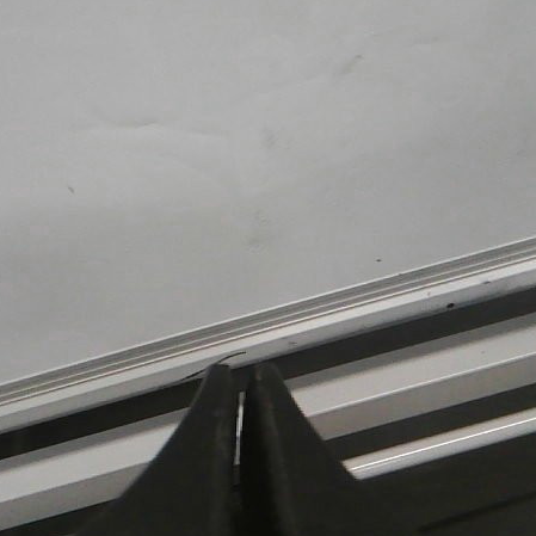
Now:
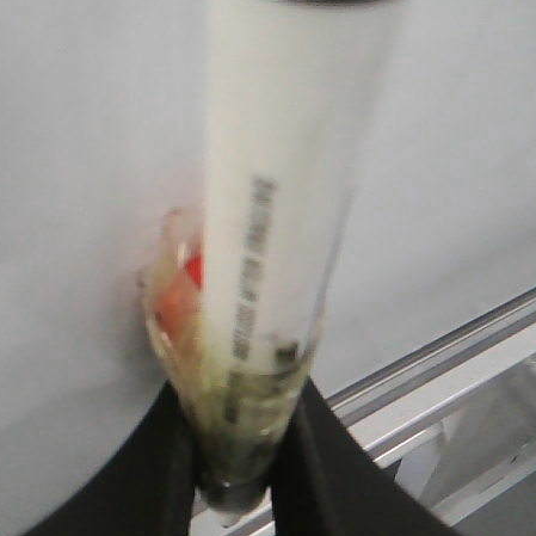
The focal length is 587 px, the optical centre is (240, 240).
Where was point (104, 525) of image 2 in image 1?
on the gripper
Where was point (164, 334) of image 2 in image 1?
out of view
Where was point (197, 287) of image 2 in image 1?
out of view
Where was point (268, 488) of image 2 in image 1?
on the gripper
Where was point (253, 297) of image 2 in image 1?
out of view
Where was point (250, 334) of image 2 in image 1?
out of view
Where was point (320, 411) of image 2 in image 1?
on the gripper
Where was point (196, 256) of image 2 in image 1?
out of view
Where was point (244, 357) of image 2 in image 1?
out of view
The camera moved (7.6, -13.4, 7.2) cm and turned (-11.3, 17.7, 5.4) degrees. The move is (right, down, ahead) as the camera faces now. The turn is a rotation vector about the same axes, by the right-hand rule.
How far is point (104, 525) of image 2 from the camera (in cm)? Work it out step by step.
Match in image 1: it moves with the camera, so can't triangulate
Estimated depth ≈ 6.4 cm
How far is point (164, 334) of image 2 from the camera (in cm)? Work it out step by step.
Match in image 1: out of view, so can't triangulate
Estimated depth ≈ 11.3 cm
